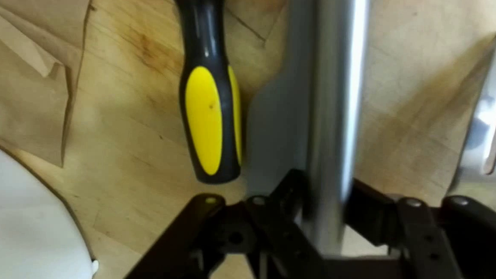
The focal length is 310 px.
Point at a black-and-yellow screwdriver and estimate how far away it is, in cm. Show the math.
Position in the image: (209, 90)
Edge pixels: (179, 91), (238, 88)
Size in the image = √((238 - 179)² + (91 - 88)²) = 59 px
Real size ≈ 2.7 cm
Depth = focal length · real size / size in the image = 310 · 2.7 / 59 = 14.2 cm
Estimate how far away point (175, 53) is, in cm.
16.3
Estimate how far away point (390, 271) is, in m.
0.09
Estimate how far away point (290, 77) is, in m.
0.15
